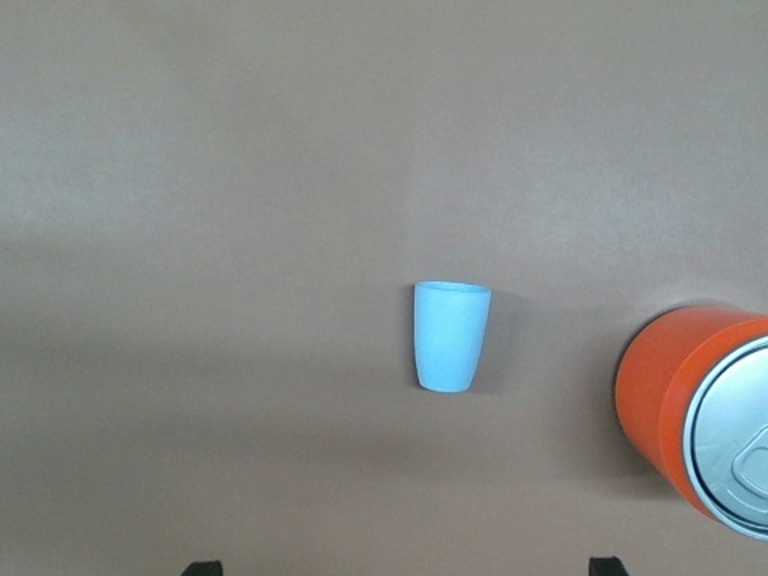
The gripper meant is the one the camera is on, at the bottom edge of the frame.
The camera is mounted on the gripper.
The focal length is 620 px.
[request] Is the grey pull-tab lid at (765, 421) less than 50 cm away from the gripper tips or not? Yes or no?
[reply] yes
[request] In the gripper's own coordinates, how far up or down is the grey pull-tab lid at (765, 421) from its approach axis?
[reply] 3.4 cm down
